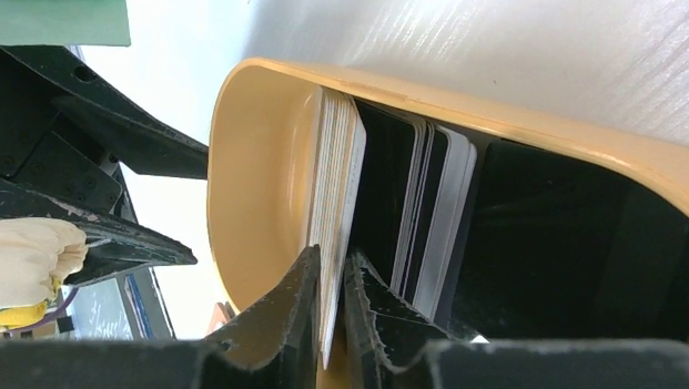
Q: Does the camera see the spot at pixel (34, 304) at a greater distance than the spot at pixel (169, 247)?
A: No
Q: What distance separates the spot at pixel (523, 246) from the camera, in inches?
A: 4.9 inches
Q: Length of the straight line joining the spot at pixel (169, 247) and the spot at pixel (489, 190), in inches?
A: 5.3 inches
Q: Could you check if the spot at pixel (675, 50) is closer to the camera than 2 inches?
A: No
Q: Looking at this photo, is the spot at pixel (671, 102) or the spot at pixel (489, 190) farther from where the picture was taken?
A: The spot at pixel (489, 190)
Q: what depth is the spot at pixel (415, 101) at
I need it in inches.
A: 4.5 inches
